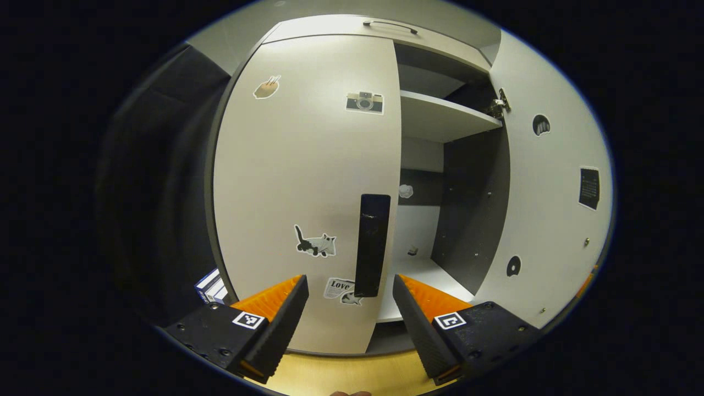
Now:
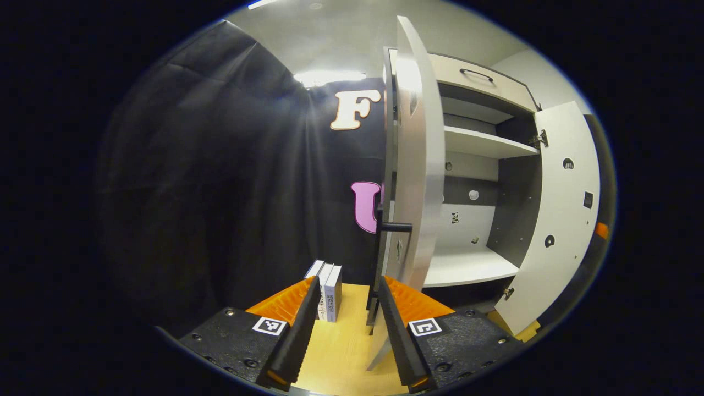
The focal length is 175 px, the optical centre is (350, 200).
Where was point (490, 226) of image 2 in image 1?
[434, 233]
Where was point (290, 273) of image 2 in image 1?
hidden
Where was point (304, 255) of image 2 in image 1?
hidden
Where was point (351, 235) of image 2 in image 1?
hidden
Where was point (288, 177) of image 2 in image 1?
hidden
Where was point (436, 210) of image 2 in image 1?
moved
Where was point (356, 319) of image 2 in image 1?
hidden
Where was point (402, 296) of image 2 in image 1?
on the gripper
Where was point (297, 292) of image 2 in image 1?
on the gripper
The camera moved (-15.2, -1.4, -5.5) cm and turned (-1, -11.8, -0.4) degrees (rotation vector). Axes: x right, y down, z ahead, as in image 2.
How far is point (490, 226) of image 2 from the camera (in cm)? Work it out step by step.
Match in image 1: (434, 233)
Lens distortion: too large to triangulate
Depth: about 51.7 cm
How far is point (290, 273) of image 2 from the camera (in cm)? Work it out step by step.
Match in image 1: hidden, so can't triangulate
Depth: about 89.2 cm
